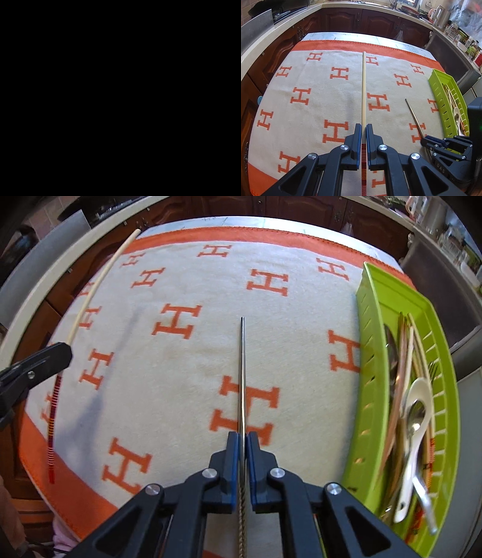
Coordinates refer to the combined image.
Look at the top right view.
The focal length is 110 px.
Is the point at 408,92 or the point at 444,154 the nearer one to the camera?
the point at 444,154

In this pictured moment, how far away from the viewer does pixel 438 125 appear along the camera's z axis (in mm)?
212

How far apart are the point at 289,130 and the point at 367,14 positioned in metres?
0.95

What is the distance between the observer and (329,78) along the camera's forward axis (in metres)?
0.24

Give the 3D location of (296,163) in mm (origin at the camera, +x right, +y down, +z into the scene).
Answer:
(-115, 113, 131)

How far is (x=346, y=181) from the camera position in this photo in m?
0.13

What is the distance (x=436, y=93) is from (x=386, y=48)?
0.24 metres

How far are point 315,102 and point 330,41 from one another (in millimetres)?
259

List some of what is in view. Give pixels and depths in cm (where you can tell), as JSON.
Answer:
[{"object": "pale counter", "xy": [281, 28]}, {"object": "long wooden chopstick", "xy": [363, 86]}, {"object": "metal chopstick", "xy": [414, 116], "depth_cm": 21.7}, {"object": "green tray", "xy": [438, 89], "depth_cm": 24.7}]

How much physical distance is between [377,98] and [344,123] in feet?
0.30

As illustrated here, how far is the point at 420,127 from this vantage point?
202 millimetres

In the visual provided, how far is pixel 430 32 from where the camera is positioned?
757mm

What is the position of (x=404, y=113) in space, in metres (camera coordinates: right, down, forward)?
(0.095, 0.034, 0.220)

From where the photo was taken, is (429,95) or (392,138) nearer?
(392,138)

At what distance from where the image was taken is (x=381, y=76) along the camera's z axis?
0.27 meters

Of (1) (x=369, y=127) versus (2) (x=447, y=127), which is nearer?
(1) (x=369, y=127)

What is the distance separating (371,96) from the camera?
23.2 cm

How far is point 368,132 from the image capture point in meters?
0.10
